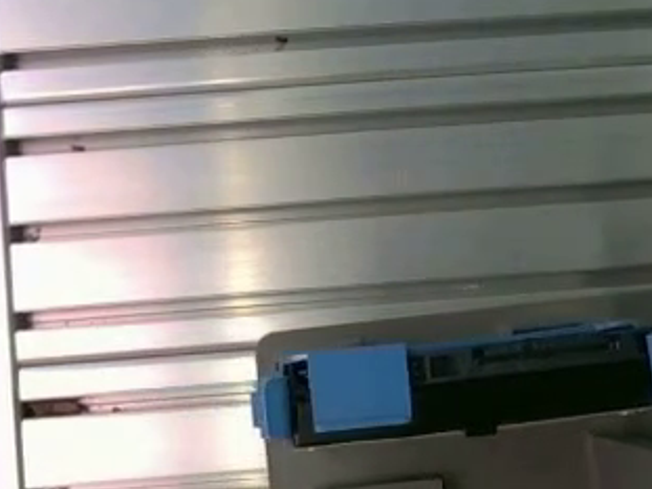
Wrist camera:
Measure the point at (592, 3) to the point at (650, 288), straight line. I need it in centimetres.
13.7 centimeters

Measure the point at (240, 263) to the point at (292, 17), straight line. I need it in centimetres.
11.7 centimeters

Measure the point at (225, 418) to the point at (399, 196), straight line. I need it in centimetres.
12.9 centimeters

depth of the point at (399, 196)
I need it in centimetres.
38.6 centimeters

How far from the camera would you say the point at (49, 254) is in centimetres?
39.0 centimeters

Tell me the distance from the viewpoint to the point at (240, 263). I need it in centimetres.
38.5 centimeters

Need depth of the point at (292, 17) from the camera. I need it in centimetres.
40.1 centimeters

